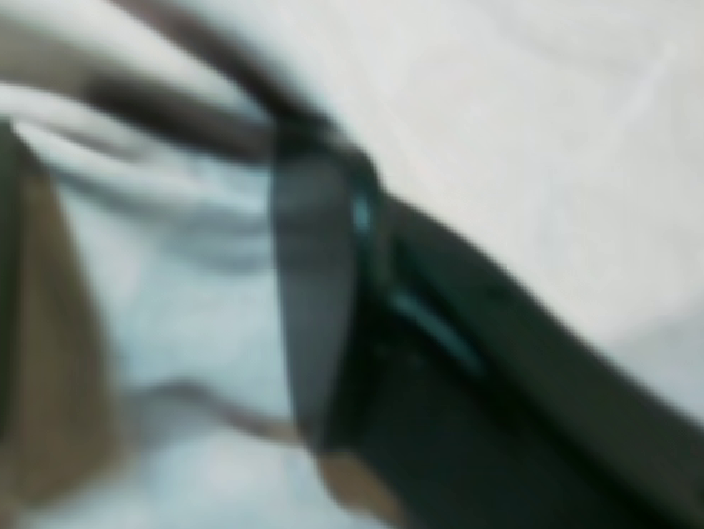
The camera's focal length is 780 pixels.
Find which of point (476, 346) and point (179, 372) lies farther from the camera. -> point (179, 372)
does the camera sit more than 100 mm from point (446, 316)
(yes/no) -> no
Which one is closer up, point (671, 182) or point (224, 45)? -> point (224, 45)
